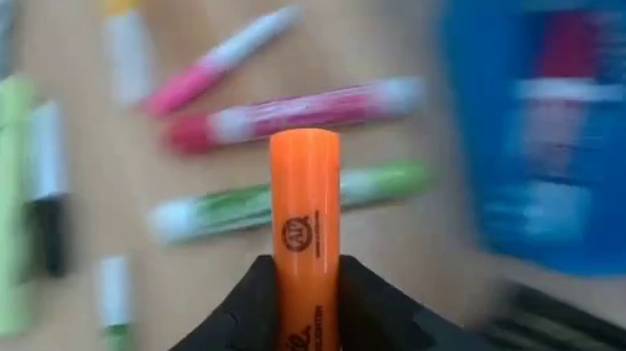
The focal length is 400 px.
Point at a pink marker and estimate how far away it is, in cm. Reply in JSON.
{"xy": [382, 99], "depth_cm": 19.1}
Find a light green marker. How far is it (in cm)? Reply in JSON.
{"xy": [6, 291], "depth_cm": 17.1}
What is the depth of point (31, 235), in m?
0.183
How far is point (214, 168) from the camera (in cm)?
19.7
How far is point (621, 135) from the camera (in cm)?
19.9
